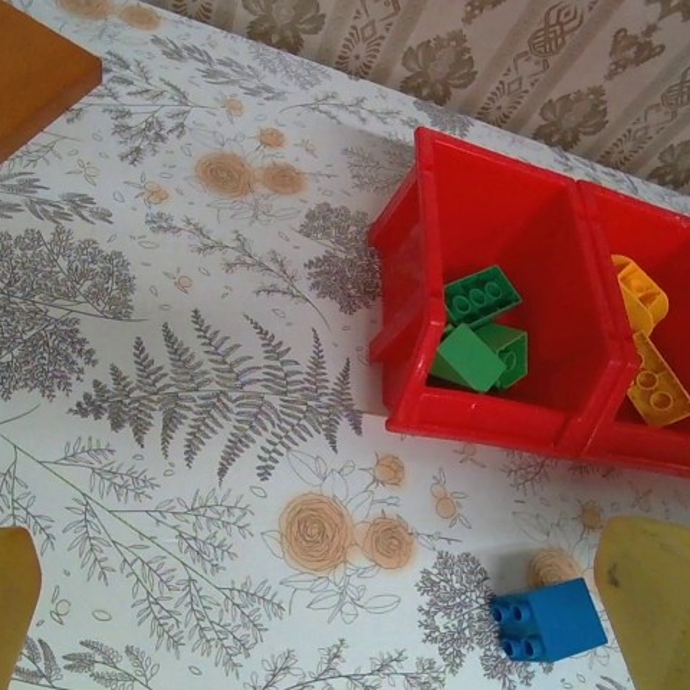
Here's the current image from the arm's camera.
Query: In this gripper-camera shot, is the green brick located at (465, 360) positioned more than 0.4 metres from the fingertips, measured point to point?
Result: Nope
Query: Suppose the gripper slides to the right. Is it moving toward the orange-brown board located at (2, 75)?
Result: Nope
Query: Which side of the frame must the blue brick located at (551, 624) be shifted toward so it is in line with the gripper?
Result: Left
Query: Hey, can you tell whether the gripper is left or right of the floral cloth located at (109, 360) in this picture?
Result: Right
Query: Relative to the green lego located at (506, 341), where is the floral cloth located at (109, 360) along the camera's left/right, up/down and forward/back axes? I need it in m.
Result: 0.229 metres left, 0.010 metres down, 0.051 metres back
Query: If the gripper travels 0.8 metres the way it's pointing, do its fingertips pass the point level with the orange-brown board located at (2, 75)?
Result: Yep
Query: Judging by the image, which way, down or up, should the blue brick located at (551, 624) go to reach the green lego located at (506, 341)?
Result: Up
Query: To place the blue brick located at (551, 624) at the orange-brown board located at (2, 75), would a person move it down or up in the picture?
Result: Up
